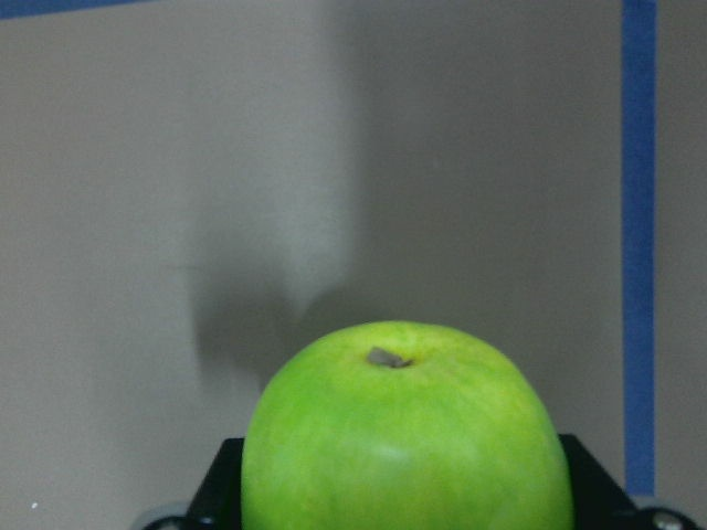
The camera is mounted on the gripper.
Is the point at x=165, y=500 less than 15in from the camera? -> Yes.
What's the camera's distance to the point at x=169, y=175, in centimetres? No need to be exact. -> 16cm.
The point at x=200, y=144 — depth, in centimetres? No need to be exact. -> 16cm.
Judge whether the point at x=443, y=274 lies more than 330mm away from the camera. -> No.
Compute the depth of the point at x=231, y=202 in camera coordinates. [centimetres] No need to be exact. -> 16cm.
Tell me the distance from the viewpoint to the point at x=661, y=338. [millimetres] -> 166mm.
